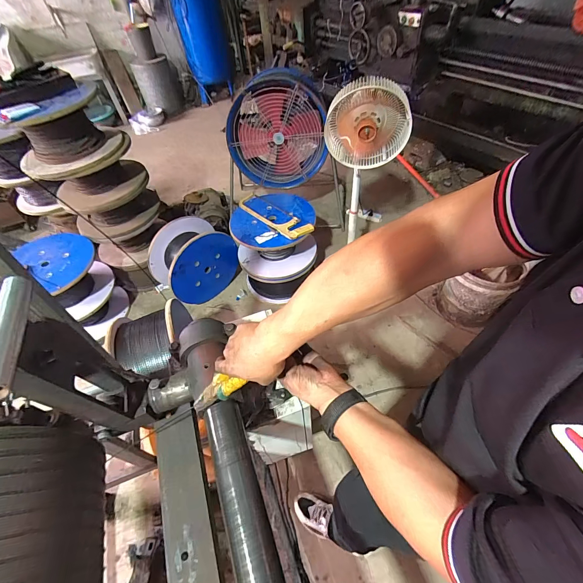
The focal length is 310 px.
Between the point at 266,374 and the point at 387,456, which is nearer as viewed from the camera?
the point at 387,456

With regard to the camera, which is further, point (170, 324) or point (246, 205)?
point (246, 205)

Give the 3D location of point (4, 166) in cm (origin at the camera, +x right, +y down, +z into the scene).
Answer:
(-131.2, -57.4, 140.0)

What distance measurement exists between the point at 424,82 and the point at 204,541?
7.415ft

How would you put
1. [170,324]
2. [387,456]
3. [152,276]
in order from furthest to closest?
[152,276] → [170,324] → [387,456]

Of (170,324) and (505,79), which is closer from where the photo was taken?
(170,324)

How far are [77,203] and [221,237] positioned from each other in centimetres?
65.5

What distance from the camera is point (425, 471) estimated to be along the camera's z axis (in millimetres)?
339

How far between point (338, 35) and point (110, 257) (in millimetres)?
2091

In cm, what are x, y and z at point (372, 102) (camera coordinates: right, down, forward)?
(27.2, -63.0, 102.1)

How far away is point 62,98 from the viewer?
117.5 centimetres

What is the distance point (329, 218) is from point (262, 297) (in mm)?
748

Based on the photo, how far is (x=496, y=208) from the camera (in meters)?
0.260

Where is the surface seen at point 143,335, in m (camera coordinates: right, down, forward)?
(-0.521, 0.156, 1.075)

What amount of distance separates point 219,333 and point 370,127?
0.847 meters

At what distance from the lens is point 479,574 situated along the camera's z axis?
25.0 cm

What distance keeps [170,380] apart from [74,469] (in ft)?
0.625

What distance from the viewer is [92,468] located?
0.523 meters

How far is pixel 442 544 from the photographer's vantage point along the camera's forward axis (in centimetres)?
28.4

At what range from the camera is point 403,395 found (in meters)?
1.326

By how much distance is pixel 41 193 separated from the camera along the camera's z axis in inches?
61.59

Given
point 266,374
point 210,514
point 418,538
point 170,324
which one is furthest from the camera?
point 170,324

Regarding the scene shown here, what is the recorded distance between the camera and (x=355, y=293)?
1.069 feet
